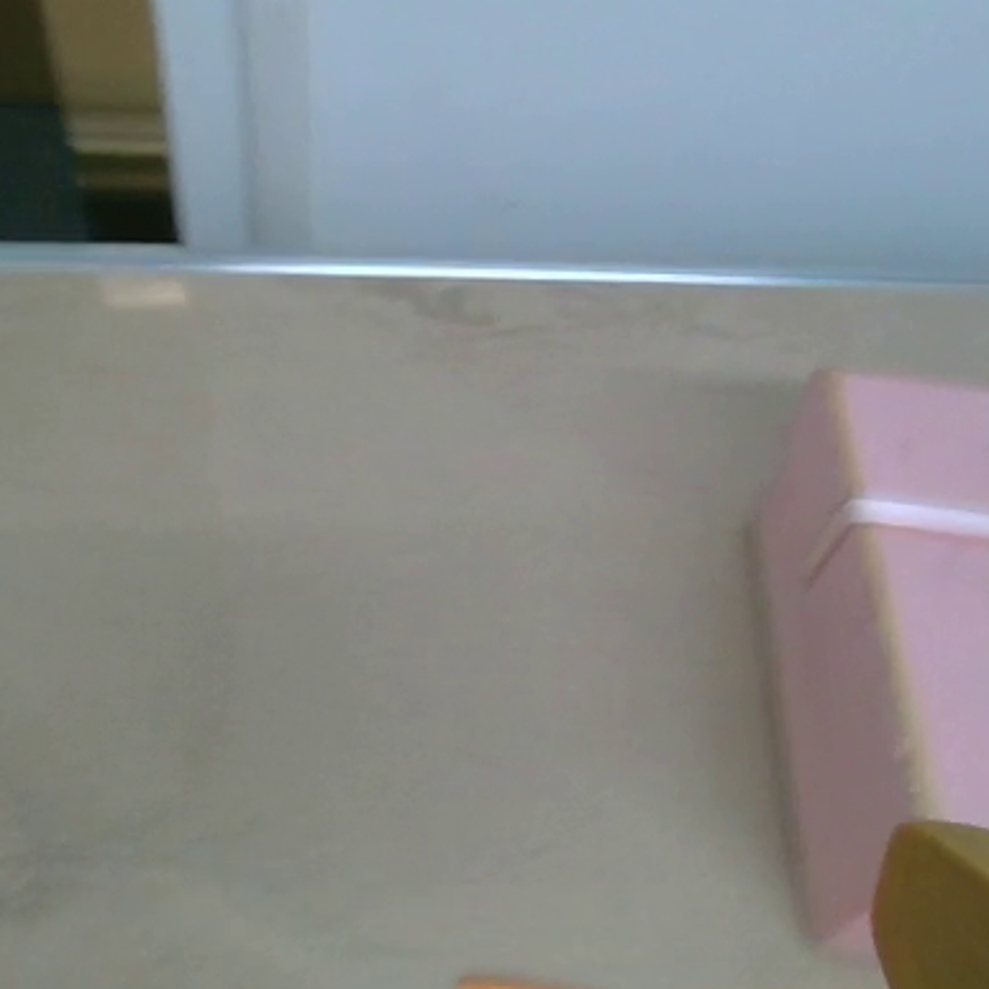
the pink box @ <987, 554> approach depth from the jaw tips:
15.2 cm
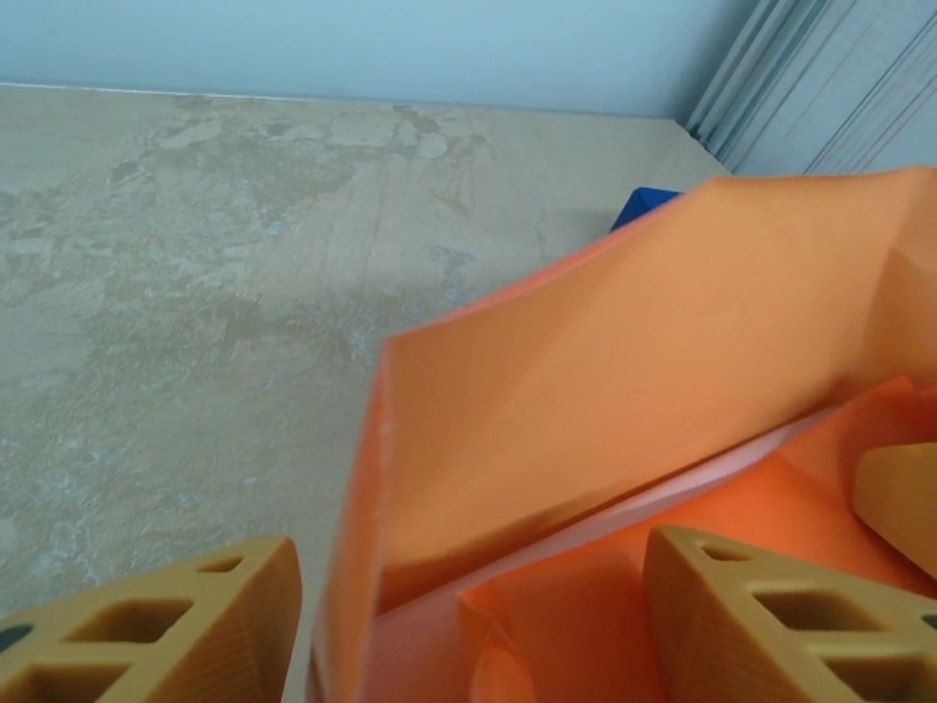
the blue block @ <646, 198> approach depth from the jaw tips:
30.2 cm
